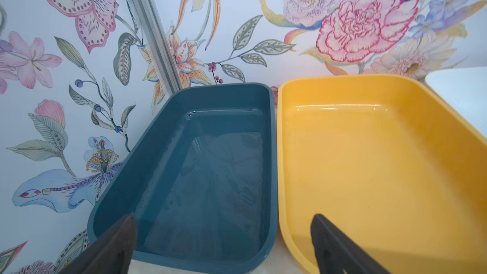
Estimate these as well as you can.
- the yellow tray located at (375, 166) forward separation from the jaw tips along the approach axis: 170 millimeters
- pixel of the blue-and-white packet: No blue-and-white packet visible
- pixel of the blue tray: (205, 182)
